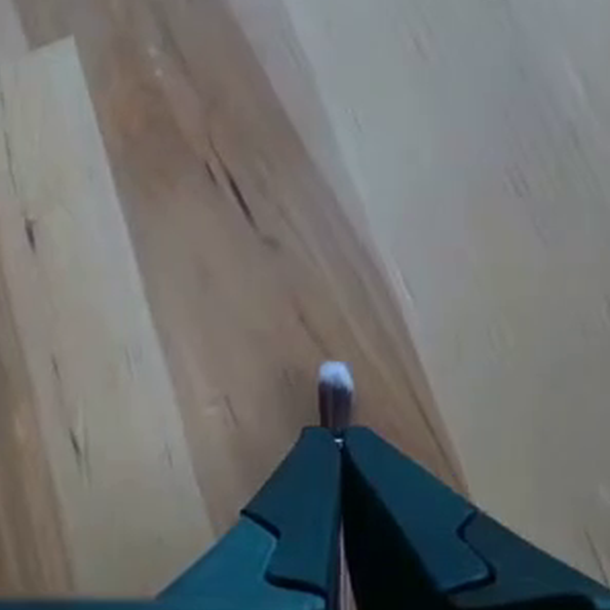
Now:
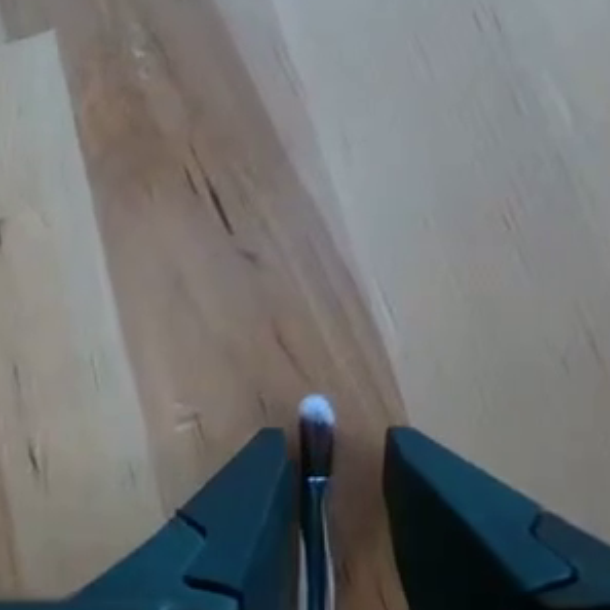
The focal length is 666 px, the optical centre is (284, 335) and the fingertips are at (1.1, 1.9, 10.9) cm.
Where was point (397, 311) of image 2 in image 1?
[414, 288]
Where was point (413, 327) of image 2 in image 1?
[431, 298]
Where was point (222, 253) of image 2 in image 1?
[244, 241]
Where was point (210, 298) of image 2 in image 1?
[234, 284]
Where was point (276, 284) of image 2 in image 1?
[296, 266]
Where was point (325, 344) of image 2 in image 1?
[345, 318]
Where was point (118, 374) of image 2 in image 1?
[151, 363]
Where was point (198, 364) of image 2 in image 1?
[225, 347]
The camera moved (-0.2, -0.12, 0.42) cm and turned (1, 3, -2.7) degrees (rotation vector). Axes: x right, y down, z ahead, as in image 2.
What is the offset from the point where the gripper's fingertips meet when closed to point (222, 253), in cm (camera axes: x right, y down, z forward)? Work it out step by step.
Match in image 1: (244, 241)
Lens distortion: small
Without the rotation = (244, 241) rotated by (-1, -3, 2.7) degrees = (213, 250)
Shift in x = 213 - 222 = -9 px, too small to triangulate
Depth: about 12.1 cm
Right of the camera = (x - centre x) * depth / focal length = (222 - 284) * 12.1 / 666 = -1.1 cm
Down from the camera = (y - centre y) * depth / focal length = (253 - 335) * 12.1 / 666 = -1.5 cm
From the fingertips = (right, down, depth) - fingertips = (-1.1, -1.5, 12.1) - (1.1, 1.9, 10.9) = (-2.2, -3.4, 1.2) cm
Would the fingertips close on that exact spot? no
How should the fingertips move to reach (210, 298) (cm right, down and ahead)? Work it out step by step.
Match in image 1: (234, 284)
Lens distortion: small
Without the rotation = (234, 284) rotated by (-1, -3, 2.7) degrees = (201, 292)
Shift in x = 201 - 210 = -9 px, too small to triangulate
Depth: about 11.9 cm
Right of the camera = (x - centre x) * depth / focal length = (210 - 284) * 11.9 / 666 = -1.3 cm
Down from the camera = (y - centre y) * depth / focal length = (298 - 335) * 11.9 / 666 = -0.7 cm
From the fingertips = (right, down, depth) - fingertips = (-1.3, -0.7, 11.9) - (1.1, 1.9, 10.9) = (-2.4, -2.6, 1.0) cm
Would the fingertips close on that exact spot? no
